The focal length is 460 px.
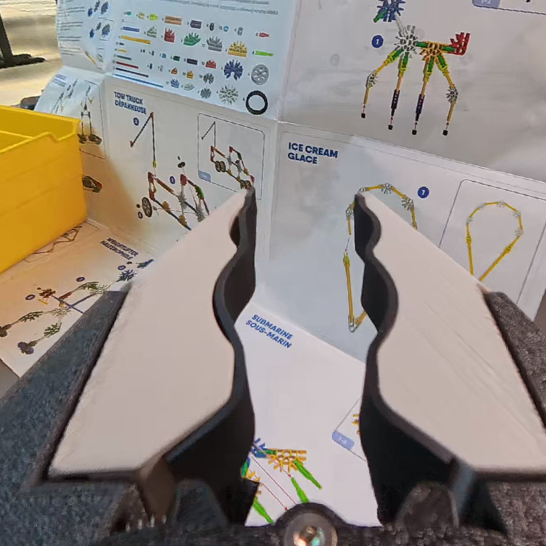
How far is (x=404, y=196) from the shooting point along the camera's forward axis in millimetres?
275

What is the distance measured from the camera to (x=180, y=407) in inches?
2.91

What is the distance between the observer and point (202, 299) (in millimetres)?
94

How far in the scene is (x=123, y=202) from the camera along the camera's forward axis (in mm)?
446

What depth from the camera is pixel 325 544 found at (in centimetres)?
5.4
